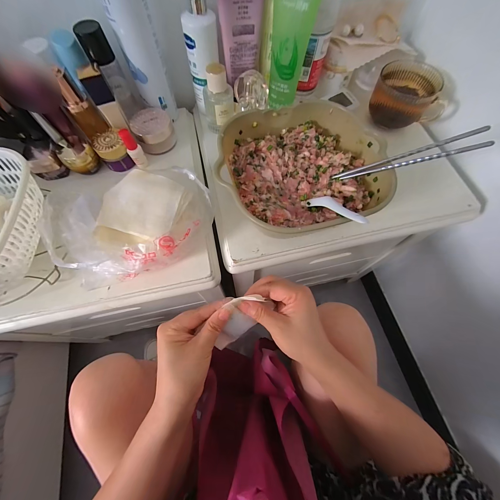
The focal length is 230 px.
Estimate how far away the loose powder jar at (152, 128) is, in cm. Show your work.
Opposite edges: (140, 110), (166, 152)
True size: about 8.9 cm
Size in the image = sqrt((166 - 140)^2 + (152 - 110)^2) = 49 px
Depth = focal length * true size / size in the image = 230 * 8.9 / 49 = 41.8 cm
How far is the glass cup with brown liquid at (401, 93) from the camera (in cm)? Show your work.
Opposite edges: (371, 93), (440, 93)
True size: about 12.6 cm
Size in the image = 440 - 371 = 69 px
Depth = focal length * true size / size in the image = 230 * 12.6 / 69 = 42.0 cm
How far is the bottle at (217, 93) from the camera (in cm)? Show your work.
Opposite edges: (209, 63), (218, 132)
True size: about 12.3 cm
Size in the image = sqrt((218 - 209)^2 + (132 - 63)^2) = 70 px
Depth = focal length * true size / size in the image = 230 * 12.3 / 70 = 40.4 cm
